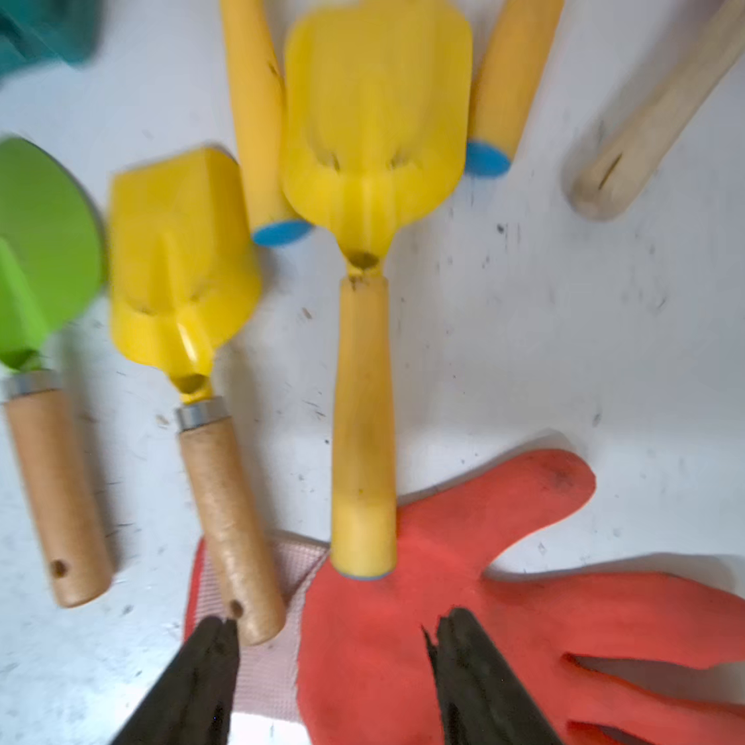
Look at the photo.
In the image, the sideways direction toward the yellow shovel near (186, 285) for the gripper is left.
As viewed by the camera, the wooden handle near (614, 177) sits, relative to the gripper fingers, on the right.
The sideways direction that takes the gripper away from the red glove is left.
